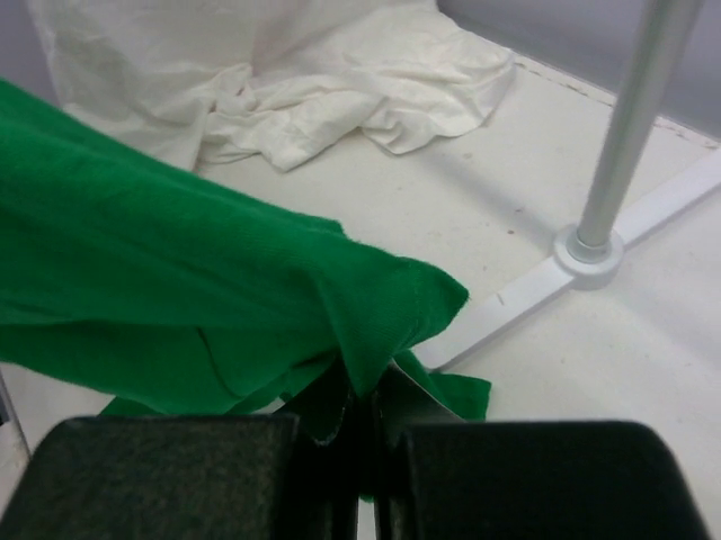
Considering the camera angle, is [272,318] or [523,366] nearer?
[272,318]

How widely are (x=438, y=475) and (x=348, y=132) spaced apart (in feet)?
1.788

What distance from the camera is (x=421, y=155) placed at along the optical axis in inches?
19.66

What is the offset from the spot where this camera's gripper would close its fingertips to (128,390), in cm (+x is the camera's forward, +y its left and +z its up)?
(1.9, 9.1, -2.6)

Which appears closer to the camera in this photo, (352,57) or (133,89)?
(133,89)

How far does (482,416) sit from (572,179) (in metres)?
0.257

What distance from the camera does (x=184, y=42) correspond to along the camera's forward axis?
52.4 cm

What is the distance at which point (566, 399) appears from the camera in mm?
353

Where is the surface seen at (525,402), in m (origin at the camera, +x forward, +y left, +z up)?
(0.359, -0.127, -0.102)

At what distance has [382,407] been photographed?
3.30 inches

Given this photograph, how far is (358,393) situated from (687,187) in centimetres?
43.1

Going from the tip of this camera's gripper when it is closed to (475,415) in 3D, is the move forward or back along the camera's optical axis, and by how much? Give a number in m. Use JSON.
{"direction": "forward", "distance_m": 0.202}

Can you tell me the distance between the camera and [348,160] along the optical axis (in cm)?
52.0

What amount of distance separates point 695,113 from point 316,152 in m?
0.413

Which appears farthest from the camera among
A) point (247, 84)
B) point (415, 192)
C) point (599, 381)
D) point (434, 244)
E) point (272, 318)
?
point (247, 84)

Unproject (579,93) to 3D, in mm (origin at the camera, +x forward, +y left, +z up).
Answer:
(494, -236, 206)

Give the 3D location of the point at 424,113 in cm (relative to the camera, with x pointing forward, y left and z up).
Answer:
(51.7, -6.4, 19.2)

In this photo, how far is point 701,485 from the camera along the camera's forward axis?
30.9 centimetres

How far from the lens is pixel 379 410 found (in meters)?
0.083

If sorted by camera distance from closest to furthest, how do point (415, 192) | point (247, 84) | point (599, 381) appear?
point (599, 381) → point (415, 192) → point (247, 84)

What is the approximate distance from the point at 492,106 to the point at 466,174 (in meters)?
0.097

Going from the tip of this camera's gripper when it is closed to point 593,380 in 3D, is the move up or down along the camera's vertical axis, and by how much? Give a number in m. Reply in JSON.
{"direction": "down", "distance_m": 0.066}

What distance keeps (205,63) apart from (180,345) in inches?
20.57

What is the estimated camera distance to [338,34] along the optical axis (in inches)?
24.47

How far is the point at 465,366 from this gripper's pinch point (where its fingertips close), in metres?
0.255

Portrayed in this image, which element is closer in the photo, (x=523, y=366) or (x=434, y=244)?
(x=523, y=366)

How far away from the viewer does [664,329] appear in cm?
36.2
